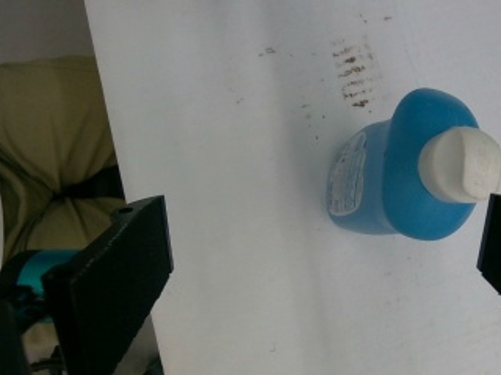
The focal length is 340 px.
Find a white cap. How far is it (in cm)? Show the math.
Pixel: (462, 153)
Endpoints: (460, 127), (460, 202)
Span in the image = 202 − 127 = 75 px
True span ≈ 3.1 cm
Distance from the camera = focal length × true span ÷ span in the image = 340 × 3.1 ÷ 75 = 14.1 cm
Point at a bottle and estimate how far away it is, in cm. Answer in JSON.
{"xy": [415, 169], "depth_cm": 15.7}
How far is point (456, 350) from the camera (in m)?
0.325
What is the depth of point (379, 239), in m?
0.327
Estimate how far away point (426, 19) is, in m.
0.348
